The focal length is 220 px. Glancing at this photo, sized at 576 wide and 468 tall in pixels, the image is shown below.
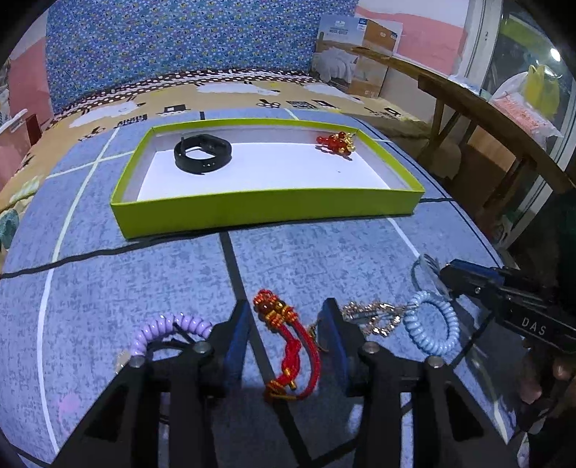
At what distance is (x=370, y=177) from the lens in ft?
0.836

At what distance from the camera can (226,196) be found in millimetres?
140

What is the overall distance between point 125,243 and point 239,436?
149 millimetres

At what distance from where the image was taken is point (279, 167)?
9.09 inches

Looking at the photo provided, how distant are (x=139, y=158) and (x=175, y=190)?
0.186 feet

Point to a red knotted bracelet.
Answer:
[295, 346]

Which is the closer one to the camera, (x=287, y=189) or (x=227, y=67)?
(x=287, y=189)

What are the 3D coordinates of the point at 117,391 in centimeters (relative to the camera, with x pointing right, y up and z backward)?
(-5.8, -5.2, -4.4)

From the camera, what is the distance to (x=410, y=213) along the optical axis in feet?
0.724

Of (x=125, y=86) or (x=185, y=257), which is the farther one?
(x=125, y=86)

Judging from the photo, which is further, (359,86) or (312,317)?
(359,86)

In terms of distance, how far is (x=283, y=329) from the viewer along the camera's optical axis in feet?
0.374

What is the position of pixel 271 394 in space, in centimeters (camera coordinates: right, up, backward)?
(-0.8, -7.8, -9.0)

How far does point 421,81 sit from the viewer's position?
38.4 centimetres

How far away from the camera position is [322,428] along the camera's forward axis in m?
0.081

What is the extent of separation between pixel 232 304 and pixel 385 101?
1.516 m

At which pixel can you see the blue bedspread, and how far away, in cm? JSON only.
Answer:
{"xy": [324, 259], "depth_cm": 15.8}

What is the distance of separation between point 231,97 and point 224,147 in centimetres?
60.7

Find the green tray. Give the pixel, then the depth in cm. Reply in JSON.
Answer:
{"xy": [266, 211], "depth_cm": 16.1}

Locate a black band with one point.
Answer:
(202, 154)

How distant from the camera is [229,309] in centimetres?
12.1
